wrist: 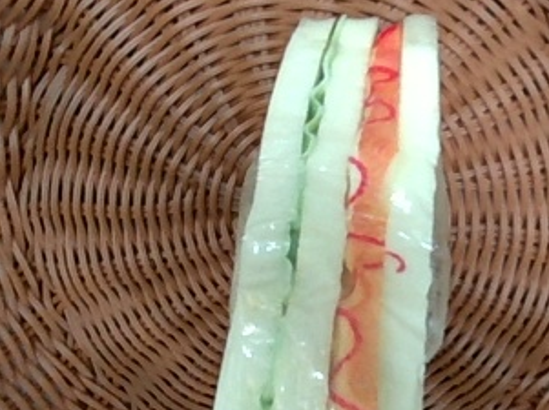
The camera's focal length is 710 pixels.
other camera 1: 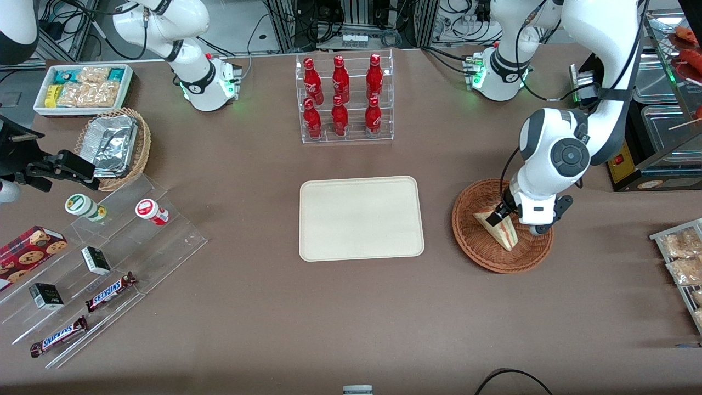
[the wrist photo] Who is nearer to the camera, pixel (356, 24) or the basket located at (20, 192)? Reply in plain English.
Between pixel (356, 24) and the basket located at (20, 192), the one that comes first in depth is pixel (356, 24).
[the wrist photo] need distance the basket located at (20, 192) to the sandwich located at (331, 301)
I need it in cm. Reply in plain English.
As the crow flies, the basket located at (20, 192) to the sandwich located at (331, 301) is 15.9 cm.
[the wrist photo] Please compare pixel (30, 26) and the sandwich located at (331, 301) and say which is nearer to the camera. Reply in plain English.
Between the sandwich located at (331, 301) and pixel (30, 26), the nearer to the camera turns out to be the sandwich located at (331, 301).
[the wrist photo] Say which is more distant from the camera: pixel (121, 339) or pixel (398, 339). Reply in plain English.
In terms of distance to the camera, between pixel (121, 339) and pixel (398, 339) the larger belongs to pixel (121, 339).
